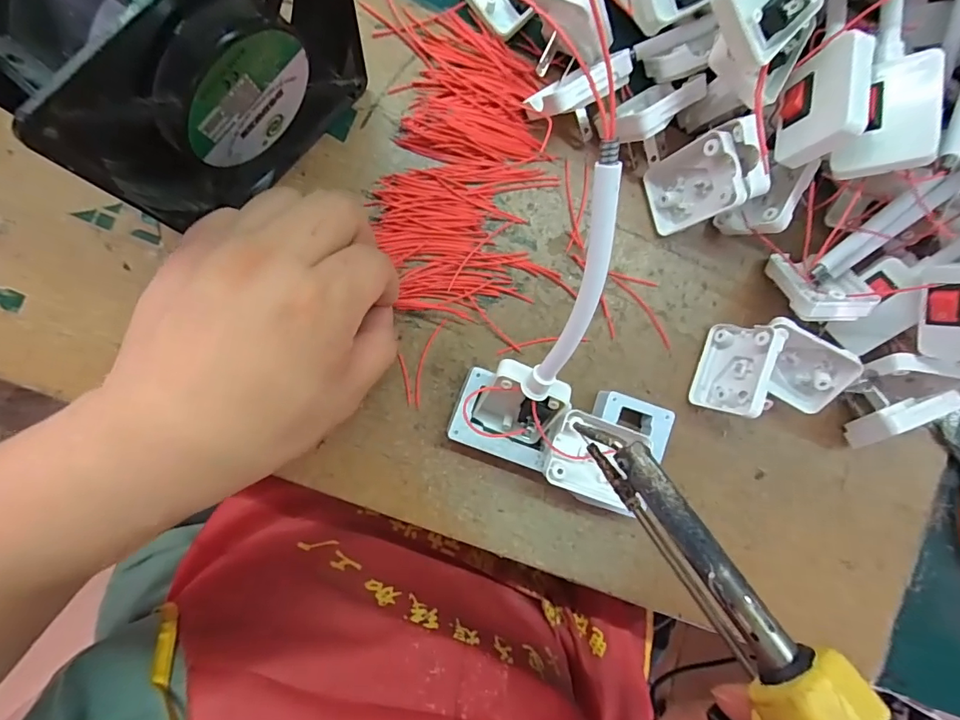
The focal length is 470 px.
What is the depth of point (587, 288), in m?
0.175
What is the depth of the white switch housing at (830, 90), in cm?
21.7
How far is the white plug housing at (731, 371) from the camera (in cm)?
25.8
